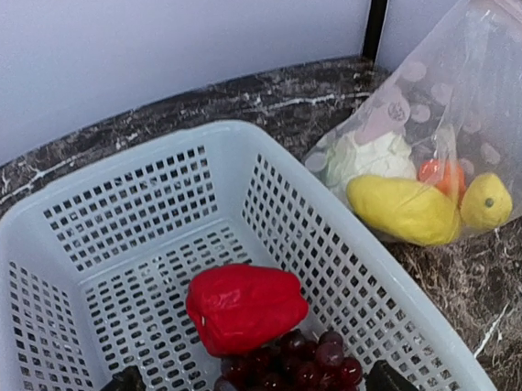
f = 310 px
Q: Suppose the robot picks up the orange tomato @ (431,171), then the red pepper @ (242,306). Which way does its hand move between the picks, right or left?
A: left
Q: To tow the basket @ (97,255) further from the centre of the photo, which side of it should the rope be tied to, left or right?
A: left
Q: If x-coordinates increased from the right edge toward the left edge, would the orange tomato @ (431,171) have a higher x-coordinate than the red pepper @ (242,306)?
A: no
